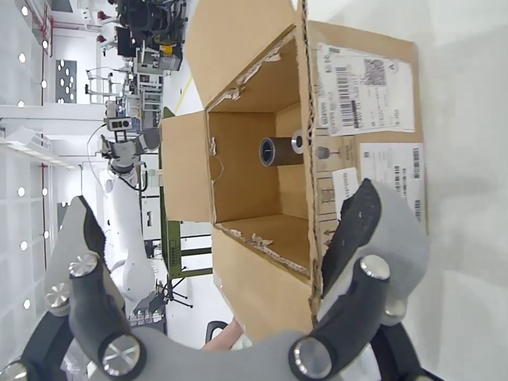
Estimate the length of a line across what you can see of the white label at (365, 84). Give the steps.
Actual span: about 7.4 cm
Edge pixels: (364, 53), (367, 132)
Span in the image = sqrt((367 - 364)^2 + (132 - 53)^2) = 79 px
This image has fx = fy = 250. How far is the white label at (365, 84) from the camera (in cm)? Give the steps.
Depth = focal length * actual span / span in the image = 250 * 7.4 / 79 = 23.4 cm
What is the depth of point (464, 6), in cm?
21.5
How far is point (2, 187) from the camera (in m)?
5.266
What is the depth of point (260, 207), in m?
0.534
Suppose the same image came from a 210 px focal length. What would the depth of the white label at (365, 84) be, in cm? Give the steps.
Depth = focal length * actual span / span in the image = 210 * 7.4 / 79 = 19.7 cm
